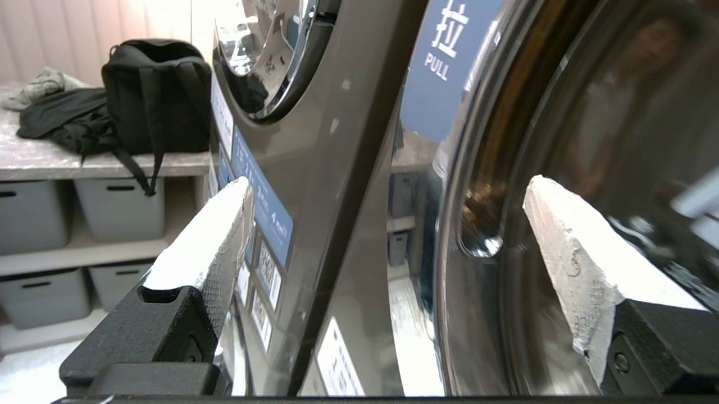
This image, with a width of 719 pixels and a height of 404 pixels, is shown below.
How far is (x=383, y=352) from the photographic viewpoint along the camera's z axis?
292 mm

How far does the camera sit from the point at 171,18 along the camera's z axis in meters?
1.20

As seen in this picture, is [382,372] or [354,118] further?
[354,118]

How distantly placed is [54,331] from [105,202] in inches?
23.13

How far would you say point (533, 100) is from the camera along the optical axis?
175 millimetres

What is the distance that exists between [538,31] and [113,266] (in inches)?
59.11

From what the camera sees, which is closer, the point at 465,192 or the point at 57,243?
the point at 465,192

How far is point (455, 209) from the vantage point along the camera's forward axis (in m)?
0.19

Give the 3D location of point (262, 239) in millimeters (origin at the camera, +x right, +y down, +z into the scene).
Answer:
(-161, 57, 598)

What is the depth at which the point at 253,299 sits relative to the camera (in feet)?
2.35

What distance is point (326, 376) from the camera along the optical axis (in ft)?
1.33

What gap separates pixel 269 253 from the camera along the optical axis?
1.926 ft

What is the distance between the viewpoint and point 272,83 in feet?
1.62

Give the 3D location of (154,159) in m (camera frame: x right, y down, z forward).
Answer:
(-0.621, -0.136, 1.088)

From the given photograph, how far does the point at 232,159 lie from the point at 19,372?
4.201ft

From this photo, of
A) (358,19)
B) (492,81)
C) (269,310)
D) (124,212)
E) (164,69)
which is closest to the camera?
(492,81)

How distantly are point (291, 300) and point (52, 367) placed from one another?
1.29m
